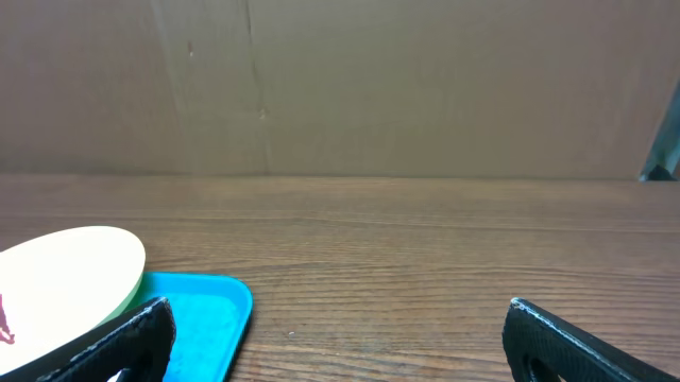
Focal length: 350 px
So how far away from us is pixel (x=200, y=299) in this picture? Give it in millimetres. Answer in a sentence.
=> From the lens, pixel (x=200, y=299) is about 352 mm away.
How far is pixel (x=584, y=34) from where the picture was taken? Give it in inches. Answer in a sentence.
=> From the viewpoint of this photo, pixel (x=584, y=34) is 19.1 in away.
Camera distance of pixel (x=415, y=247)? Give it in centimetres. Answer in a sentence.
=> The range from the camera to pixel (x=415, y=247) is 42.9 cm.
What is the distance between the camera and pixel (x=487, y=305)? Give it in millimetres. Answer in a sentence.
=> The estimated depth of pixel (x=487, y=305) from the camera is 341 mm.
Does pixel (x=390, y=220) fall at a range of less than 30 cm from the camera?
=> no
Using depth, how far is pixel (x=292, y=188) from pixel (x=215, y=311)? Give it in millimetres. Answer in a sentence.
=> Pixel (x=292, y=188) and pixel (x=215, y=311) sit about 286 mm from each other.
